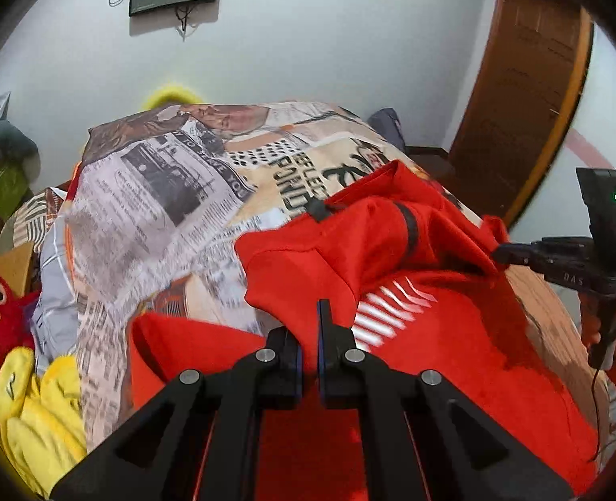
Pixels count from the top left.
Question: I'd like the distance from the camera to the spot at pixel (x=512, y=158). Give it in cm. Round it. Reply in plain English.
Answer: The spot at pixel (x=512, y=158) sits about 124 cm away.

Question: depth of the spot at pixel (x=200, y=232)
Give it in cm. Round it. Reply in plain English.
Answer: 34 cm, roughly.

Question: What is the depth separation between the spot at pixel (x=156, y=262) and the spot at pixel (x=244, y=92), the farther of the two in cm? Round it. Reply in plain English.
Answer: About 71 cm.

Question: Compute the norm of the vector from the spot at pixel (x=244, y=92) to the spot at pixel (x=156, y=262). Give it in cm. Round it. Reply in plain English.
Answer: The distance is about 107 cm.

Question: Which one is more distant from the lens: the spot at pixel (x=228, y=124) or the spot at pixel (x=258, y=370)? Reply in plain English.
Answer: The spot at pixel (x=228, y=124), it's more distant.

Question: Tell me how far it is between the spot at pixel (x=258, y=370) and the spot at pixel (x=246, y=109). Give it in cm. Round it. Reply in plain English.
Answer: My estimate is 54 cm.

